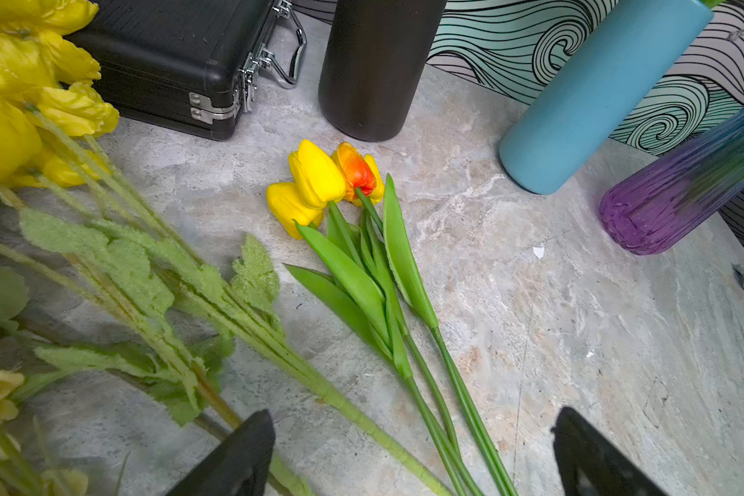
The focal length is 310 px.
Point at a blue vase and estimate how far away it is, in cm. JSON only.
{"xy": [653, 24], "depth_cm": 27.4}
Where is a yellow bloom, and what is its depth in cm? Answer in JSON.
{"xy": [319, 179], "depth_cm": 21.9}
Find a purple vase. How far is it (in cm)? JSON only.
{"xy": [653, 208], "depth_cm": 39.9}
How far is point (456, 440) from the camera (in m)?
0.22
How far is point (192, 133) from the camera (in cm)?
26.4
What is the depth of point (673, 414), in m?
0.32
